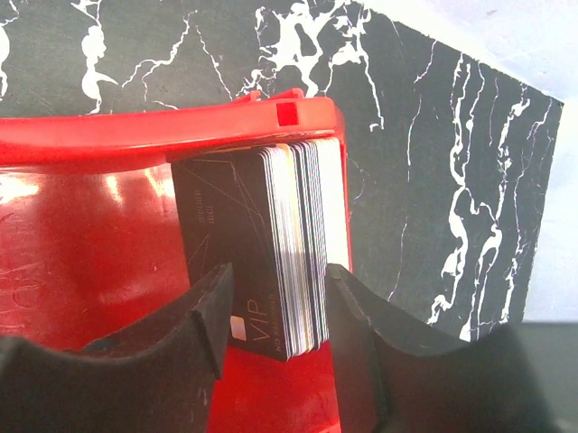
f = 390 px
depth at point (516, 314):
0.328 metres
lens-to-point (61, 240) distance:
0.154 metres
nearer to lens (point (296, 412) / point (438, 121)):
Point (296, 412)
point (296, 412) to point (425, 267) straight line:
0.154 metres
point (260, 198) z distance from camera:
0.138 metres
